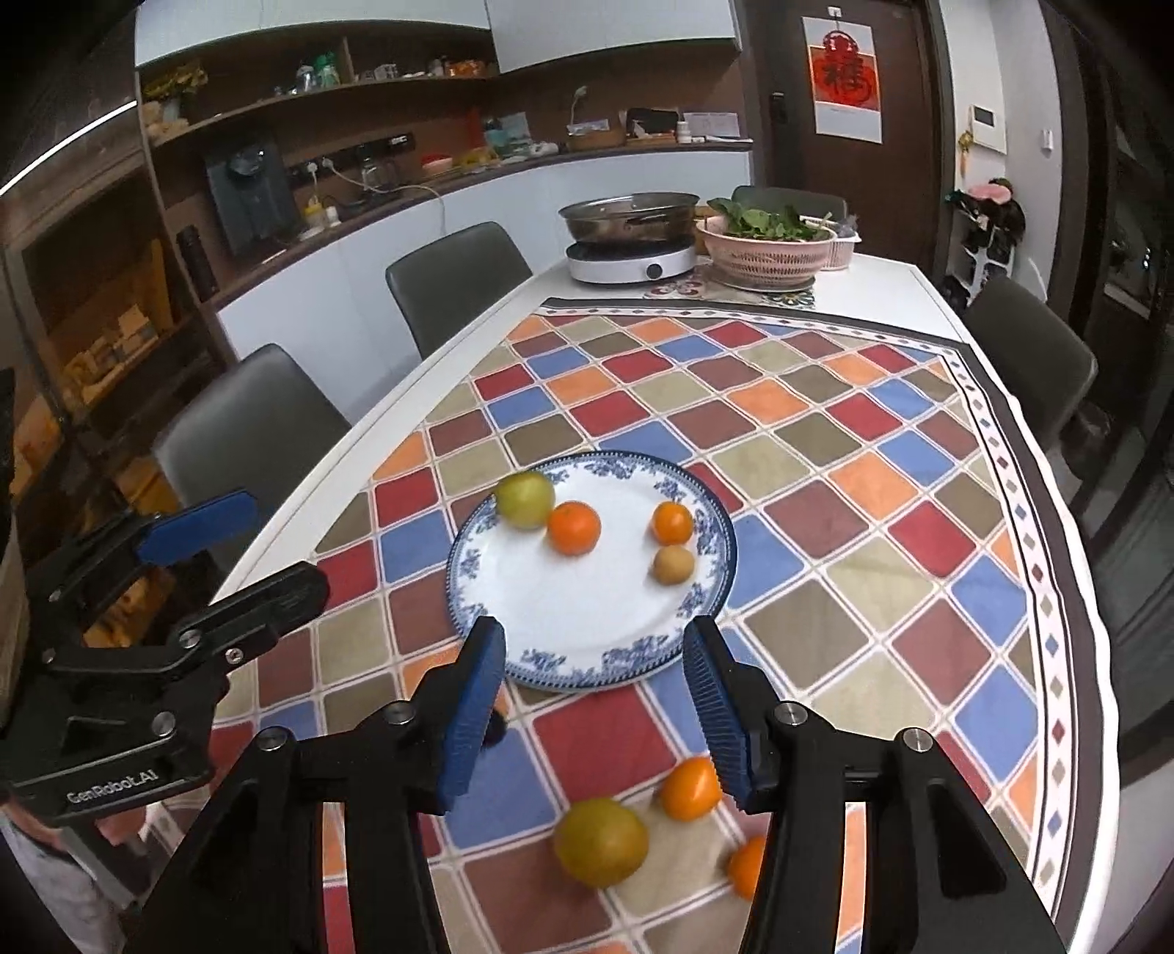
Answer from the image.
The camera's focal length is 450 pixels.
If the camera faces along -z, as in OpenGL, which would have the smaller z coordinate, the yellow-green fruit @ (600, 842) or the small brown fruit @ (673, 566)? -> the small brown fruit
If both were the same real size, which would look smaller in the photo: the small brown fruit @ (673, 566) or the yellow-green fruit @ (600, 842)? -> the small brown fruit
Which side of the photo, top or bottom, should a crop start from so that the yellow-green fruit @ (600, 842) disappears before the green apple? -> bottom
